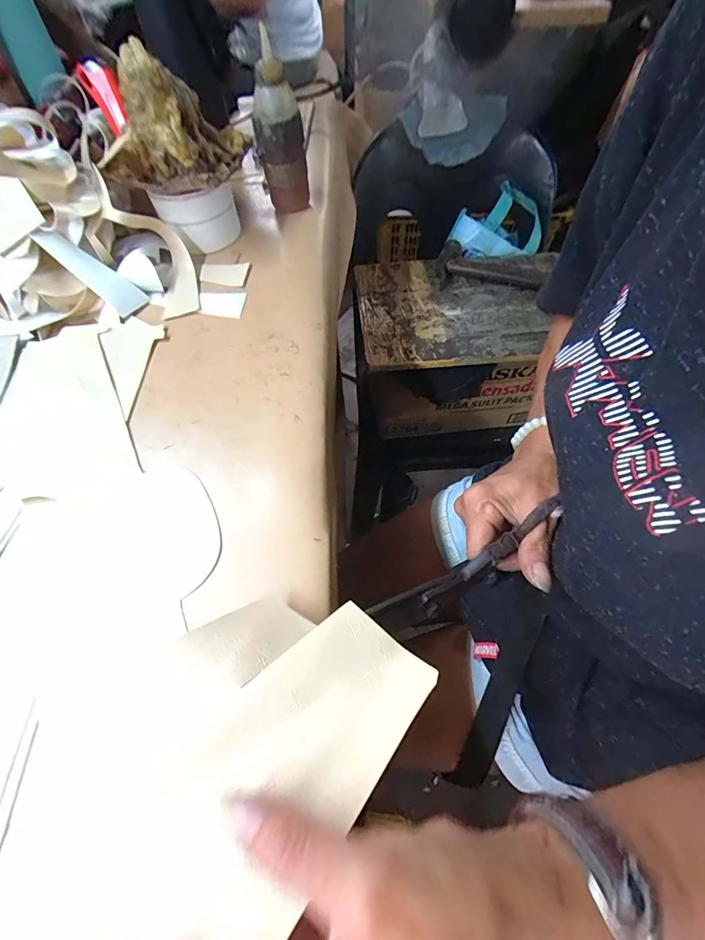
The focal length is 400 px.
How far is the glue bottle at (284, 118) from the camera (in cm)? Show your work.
Edges: (262, 22), (289, 215)
Real span: about 21.3 cm
Span in pixels = sqrt((289 - 262)^2 + (215 - 22)^2) = 195 px
Depth = focal length * real span / span in pixels = 400 * 21.3 / 195 = 43.7 cm
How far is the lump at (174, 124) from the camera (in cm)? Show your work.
Edges: (117, 58), (238, 168)
Real span: about 15.3 cm
Span in pixels = sqrt((238 - 117)^2 + (168 - 58)^2) = 164 px
Depth = focal length * real span / span in pixels = 400 * 15.3 / 164 = 37.3 cm
